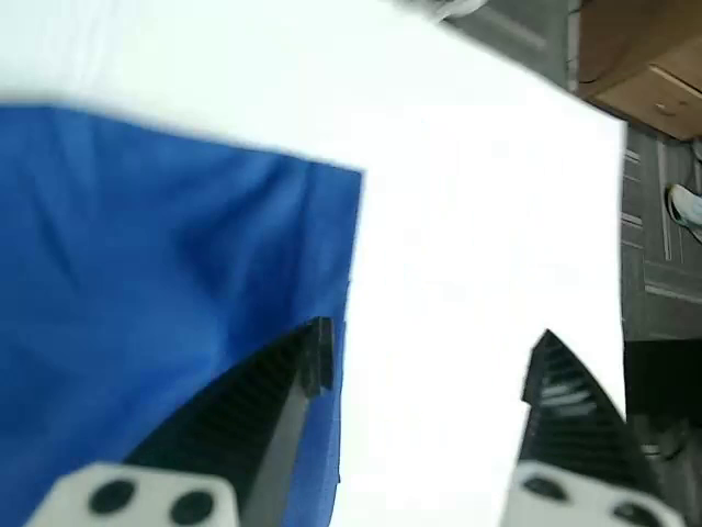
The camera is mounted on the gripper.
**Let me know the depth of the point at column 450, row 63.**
Depth: 13.3 in.

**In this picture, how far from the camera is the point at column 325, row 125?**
Maybe 11.1 in.

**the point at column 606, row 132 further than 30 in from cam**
no

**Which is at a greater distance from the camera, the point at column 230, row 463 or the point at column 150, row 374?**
Probably the point at column 150, row 374.

